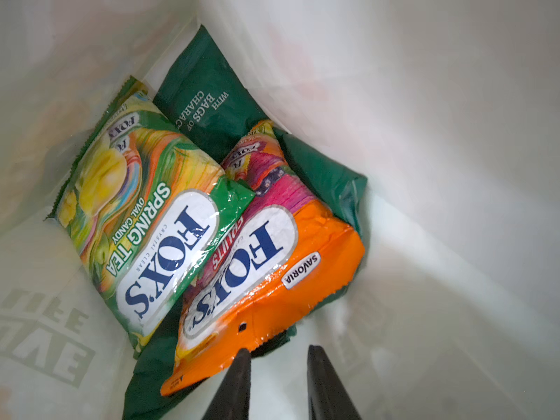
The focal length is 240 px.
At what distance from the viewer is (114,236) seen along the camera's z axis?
0.544 feet

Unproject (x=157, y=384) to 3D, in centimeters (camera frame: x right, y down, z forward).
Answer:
(-7.5, 10.0, 13.8)

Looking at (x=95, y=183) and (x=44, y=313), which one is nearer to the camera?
(x=44, y=313)

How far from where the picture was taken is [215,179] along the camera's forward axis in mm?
155

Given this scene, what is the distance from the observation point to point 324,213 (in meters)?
0.132

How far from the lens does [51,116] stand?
0.168 m

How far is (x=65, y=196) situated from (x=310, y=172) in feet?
0.640

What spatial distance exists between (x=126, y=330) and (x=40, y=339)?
0.047 meters

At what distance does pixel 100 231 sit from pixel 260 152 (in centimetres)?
12.8

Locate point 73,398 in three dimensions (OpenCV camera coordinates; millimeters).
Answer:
(-116, 100, 126)

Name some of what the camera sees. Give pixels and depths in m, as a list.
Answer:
- glossy orange-red packet [267, 309]: 0.127 m

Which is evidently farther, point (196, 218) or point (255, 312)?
point (196, 218)

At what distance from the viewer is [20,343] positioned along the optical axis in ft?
0.414

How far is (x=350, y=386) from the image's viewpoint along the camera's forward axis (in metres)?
0.104

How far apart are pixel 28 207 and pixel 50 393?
139mm

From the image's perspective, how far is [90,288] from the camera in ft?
0.588

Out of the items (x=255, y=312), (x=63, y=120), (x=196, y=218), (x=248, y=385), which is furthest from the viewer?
(x=63, y=120)

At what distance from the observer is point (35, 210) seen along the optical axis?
0.194 meters
